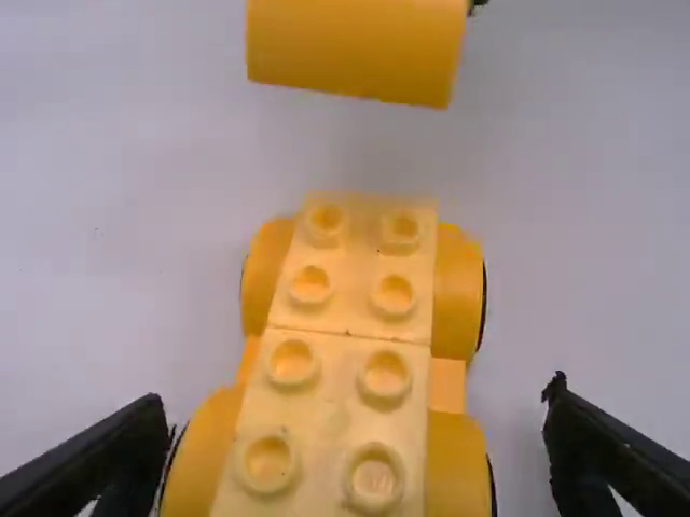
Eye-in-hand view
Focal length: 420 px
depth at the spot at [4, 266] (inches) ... 5.6
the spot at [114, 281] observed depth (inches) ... 5.4
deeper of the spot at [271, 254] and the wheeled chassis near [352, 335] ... spot at [271, 254]
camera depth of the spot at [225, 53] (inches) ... 8.6
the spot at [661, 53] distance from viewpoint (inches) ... 8.1
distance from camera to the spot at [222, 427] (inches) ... 3.0
